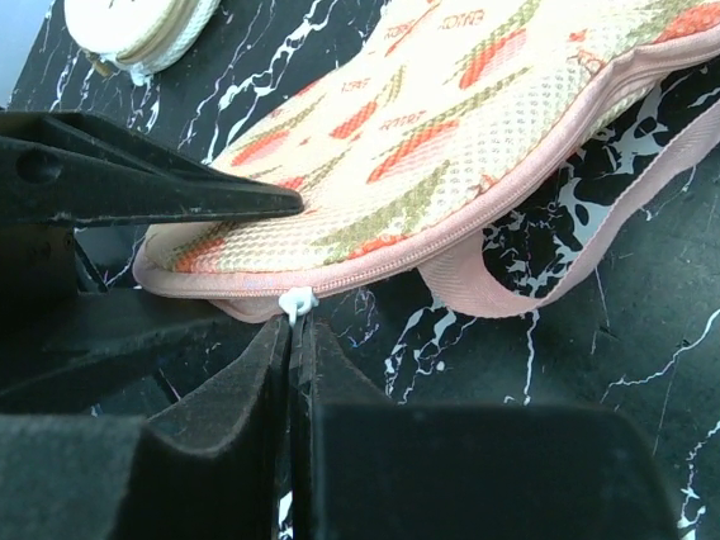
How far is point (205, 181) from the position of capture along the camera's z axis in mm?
160

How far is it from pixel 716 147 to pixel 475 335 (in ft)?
0.40

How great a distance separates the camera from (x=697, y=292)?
217 mm

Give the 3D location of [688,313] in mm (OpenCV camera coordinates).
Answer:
(125, 17, 217)

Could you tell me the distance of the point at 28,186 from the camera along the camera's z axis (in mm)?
117

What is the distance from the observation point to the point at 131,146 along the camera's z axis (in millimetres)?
173

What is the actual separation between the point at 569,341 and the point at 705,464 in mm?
63

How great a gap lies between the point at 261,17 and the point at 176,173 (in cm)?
25.3

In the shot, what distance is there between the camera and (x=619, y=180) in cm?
23.7

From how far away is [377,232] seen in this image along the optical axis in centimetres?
14.2

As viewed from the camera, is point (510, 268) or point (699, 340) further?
point (510, 268)

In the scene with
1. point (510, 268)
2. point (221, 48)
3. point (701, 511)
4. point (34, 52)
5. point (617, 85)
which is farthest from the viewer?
point (34, 52)

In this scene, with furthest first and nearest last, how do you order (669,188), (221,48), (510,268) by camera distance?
(221,48) → (510,268) → (669,188)

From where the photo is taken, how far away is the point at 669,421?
0.707 feet

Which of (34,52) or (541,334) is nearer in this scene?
(541,334)

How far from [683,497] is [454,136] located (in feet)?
0.53

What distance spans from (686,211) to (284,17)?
0.27m

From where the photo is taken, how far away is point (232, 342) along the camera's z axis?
0.35m

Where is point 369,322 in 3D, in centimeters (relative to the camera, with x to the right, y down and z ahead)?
(0.5, 2.8, 29.5)

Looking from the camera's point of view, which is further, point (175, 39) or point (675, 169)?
point (175, 39)

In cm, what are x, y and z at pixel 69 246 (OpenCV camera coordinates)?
(-9.9, -0.8, 18.0)

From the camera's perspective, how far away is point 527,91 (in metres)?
0.16

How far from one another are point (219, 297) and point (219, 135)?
25.8 centimetres
